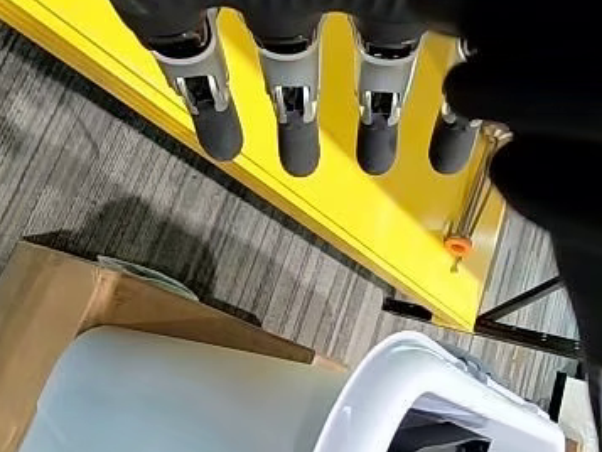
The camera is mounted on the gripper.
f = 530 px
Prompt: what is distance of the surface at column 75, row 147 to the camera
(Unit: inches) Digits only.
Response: 22

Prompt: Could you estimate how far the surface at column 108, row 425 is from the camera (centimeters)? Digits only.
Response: 31

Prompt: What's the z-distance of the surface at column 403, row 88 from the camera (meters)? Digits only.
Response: 0.16

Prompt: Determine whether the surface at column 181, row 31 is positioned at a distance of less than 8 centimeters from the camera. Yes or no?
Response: no

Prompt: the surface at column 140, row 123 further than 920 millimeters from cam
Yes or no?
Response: no

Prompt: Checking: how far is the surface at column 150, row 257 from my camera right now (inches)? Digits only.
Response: 24

